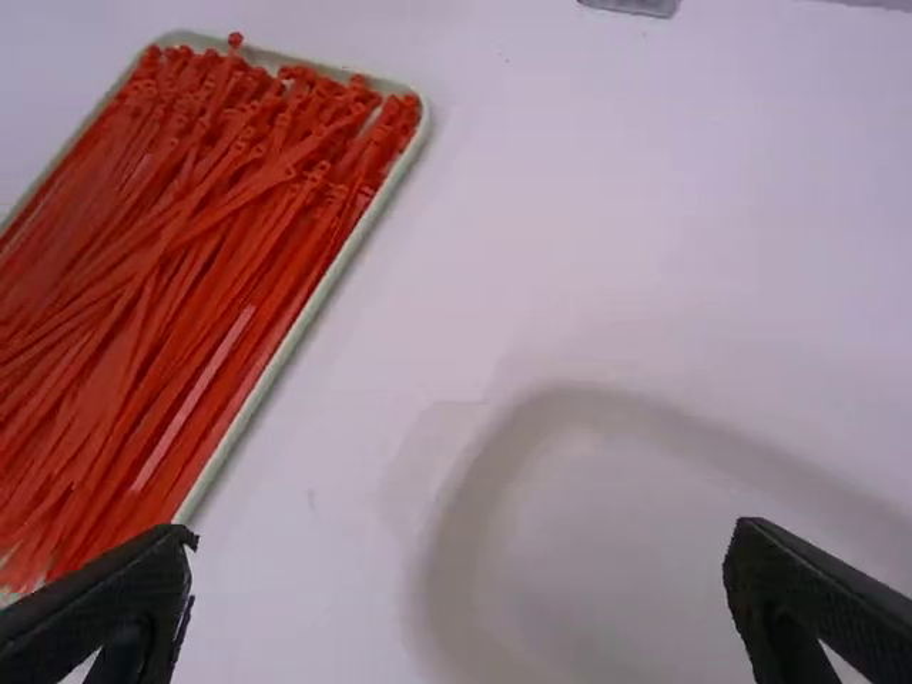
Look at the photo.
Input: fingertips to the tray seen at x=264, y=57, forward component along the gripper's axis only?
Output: 0.380 meters
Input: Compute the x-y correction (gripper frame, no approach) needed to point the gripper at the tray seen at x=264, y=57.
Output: left: 0.142 meters, up: 0.087 meters
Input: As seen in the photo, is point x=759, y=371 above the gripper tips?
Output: yes
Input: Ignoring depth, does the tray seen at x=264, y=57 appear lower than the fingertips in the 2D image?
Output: no
